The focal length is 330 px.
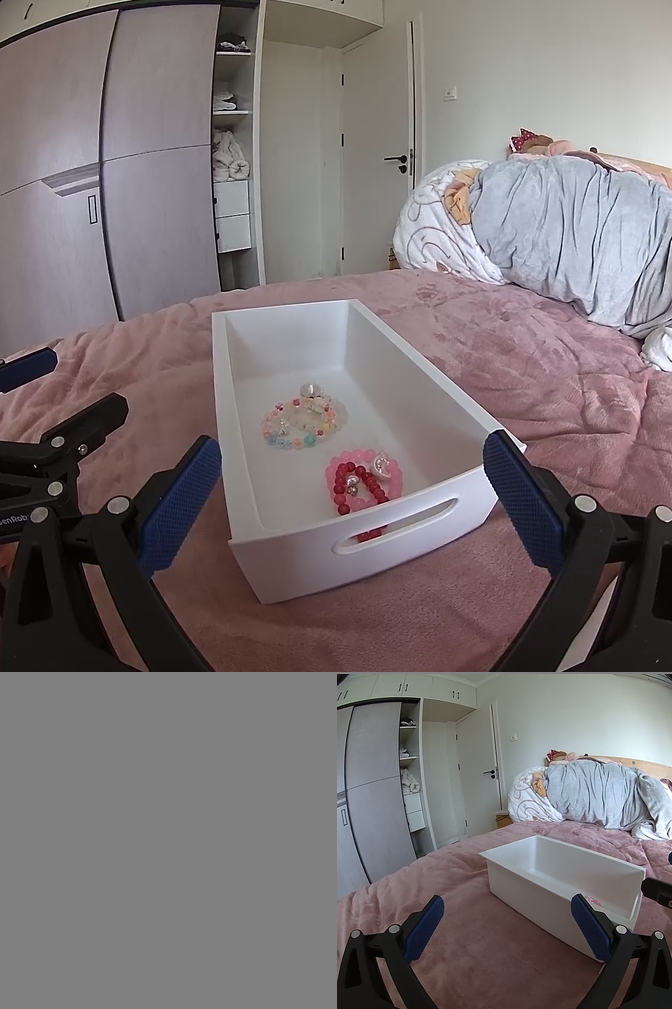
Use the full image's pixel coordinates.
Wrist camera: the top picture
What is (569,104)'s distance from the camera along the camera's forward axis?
2.768 ft

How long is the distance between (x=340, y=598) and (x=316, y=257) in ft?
8.593

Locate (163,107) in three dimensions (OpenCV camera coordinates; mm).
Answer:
(-887, -1150, 1173)

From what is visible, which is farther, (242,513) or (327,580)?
(327,580)

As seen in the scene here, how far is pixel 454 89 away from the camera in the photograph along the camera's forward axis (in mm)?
1313

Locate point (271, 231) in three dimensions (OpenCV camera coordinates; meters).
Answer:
(-0.488, -0.784, 2.329)

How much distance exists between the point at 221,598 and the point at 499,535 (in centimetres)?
21.0

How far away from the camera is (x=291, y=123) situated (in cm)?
205.5

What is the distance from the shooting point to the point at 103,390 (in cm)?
36.6

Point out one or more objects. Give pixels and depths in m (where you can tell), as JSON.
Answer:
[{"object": "slot handle", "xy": [396, 527]}, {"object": "pink bed", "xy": [539, 391], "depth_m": 0.389}, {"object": "white box", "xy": [259, 371], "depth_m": 0.414}, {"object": "pastel bracelet", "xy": [304, 421]}]

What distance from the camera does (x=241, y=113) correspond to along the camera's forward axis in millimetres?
1458

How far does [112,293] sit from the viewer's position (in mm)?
1374

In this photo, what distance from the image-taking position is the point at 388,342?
1.061 ft

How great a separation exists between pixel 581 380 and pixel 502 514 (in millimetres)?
320

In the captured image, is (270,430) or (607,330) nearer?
(270,430)

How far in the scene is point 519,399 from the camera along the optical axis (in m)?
0.382

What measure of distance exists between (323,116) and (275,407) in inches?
100.30
